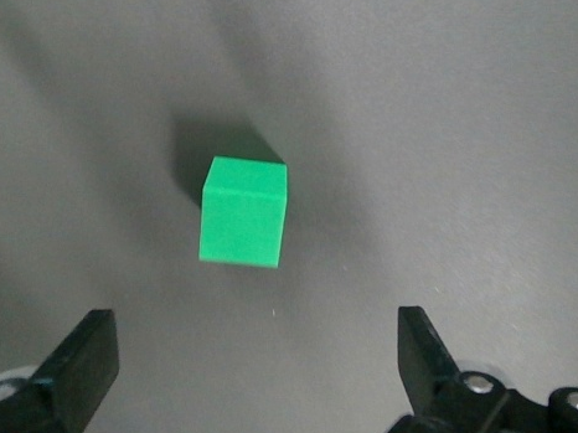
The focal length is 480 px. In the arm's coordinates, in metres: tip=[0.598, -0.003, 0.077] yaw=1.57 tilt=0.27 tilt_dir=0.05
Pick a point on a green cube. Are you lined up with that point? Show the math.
Green cube: pixel (244, 210)
Where the gripper would land: (263, 262)
Gap right in the picture ≈ -0.007 m
Gap up in the picture ≈ 0.025 m
Picture right, in the arm's axes = (cos(yaw), sin(yaw)) = (cos(1.57), sin(1.57)) = (0.001, 1.000)
Picture up, in the arm's axes = (-sin(yaw), cos(yaw)) = (-1.000, 0.001)
Move = gap right × picture right + gap up × picture up = -0.007 × (0.001, 1.000) + 0.025 × (-1.000, 0.001) = (-0.025, -0.007) m
Goal = tip + move = (0.598, -0.003) + (-0.025, -0.007) = (0.573, -0.010) m
Length of the move = √((-0.025)² + (-0.007)²) = 0.026 m
Lined up (within 0.02 m)? 0.026 ≥ 0.02, so no
